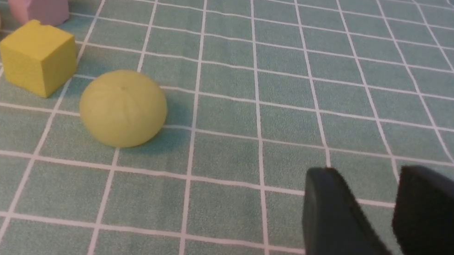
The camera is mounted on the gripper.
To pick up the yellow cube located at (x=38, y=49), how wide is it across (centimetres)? 5.4
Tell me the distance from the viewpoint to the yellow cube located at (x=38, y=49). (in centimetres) 28.1
